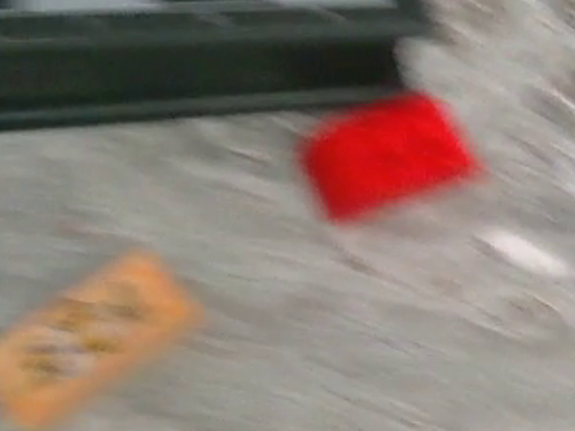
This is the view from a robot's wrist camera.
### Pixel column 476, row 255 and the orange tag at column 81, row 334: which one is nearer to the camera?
The orange tag at column 81, row 334

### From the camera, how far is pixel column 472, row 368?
Around 25.1 centimetres

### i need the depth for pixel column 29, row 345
Around 23.0 centimetres

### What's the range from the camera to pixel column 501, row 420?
Around 24.3 centimetres

